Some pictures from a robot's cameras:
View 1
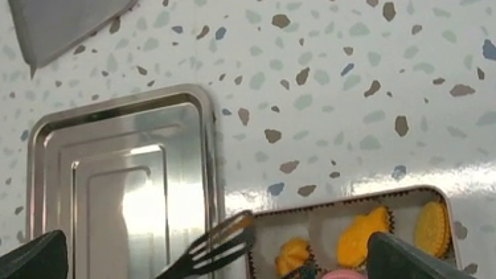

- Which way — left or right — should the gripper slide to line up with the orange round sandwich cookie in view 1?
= right
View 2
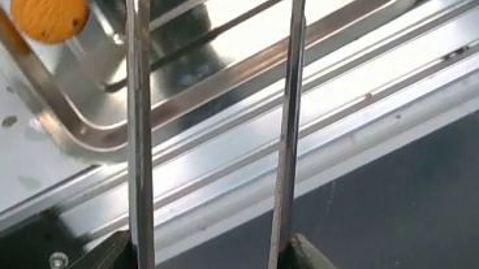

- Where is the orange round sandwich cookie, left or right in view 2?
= left
